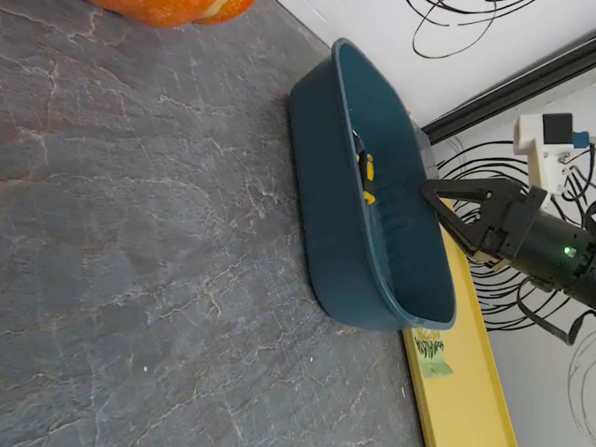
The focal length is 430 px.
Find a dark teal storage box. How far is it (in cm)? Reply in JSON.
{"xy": [386, 227], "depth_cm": 46.2}
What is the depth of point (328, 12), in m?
0.535
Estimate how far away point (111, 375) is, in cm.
19.3
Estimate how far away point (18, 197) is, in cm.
18.6
